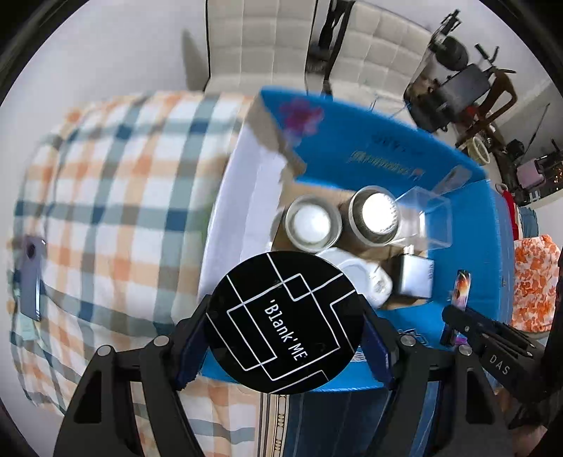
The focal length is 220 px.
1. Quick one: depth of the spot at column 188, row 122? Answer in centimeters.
About 27.3 centimeters.
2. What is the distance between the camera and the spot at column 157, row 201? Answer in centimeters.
About 24.7 centimeters.
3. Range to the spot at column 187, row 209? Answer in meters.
About 0.252 meters.
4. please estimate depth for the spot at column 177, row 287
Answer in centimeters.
About 23.3 centimeters.
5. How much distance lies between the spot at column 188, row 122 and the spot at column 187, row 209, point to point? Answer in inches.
About 5.7 inches.
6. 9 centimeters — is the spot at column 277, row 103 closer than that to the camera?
No.
